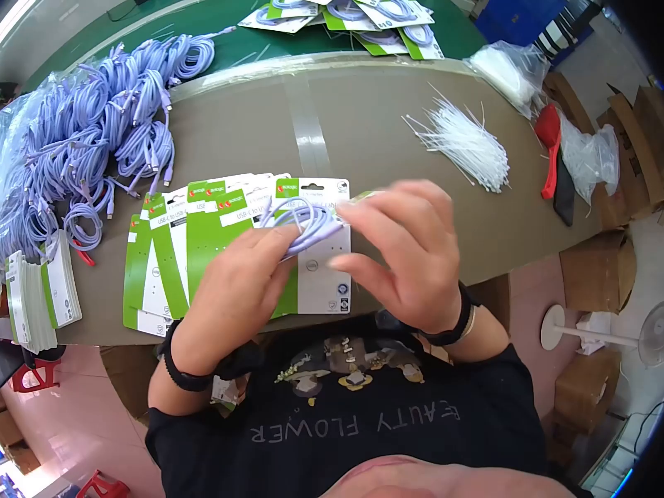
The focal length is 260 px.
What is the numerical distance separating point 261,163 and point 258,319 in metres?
0.249

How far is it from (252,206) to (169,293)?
6.74 inches

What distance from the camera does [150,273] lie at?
29.9cm

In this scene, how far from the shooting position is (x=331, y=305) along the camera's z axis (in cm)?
32.4

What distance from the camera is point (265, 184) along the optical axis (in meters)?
0.331

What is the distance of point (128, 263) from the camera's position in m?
0.297

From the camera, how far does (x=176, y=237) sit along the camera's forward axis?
1.014 feet

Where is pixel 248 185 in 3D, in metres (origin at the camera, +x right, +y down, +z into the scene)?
(-0.113, -0.088, 0.329)

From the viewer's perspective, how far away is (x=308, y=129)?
349 mm

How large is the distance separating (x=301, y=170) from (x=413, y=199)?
0.223 m

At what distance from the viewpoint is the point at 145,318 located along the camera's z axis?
0.964 feet

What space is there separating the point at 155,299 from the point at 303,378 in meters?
0.239

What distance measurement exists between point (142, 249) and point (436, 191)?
0.380 meters

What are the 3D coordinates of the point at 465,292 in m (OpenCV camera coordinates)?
(0.130, 0.040, 0.219)

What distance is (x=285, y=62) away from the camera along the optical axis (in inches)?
14.19

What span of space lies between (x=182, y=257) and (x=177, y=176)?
175mm

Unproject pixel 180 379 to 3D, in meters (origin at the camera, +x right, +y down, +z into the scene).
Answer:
(-0.133, 0.118, 0.175)

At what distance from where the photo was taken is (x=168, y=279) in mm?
300
